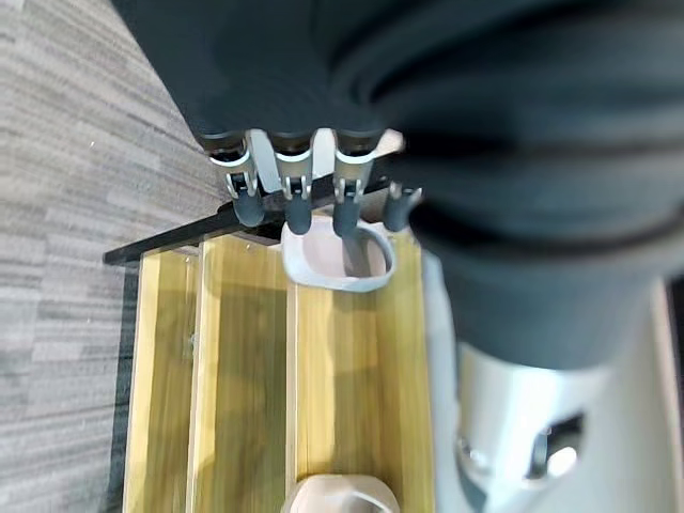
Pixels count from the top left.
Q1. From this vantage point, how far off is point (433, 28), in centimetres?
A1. 4.8 cm

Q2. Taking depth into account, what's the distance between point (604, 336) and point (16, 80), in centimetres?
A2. 85.1 cm

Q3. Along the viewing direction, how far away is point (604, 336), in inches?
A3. 2.5 in

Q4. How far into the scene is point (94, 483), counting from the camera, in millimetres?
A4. 594 mm

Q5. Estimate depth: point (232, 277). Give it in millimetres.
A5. 528 mm

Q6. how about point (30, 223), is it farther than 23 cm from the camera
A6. yes

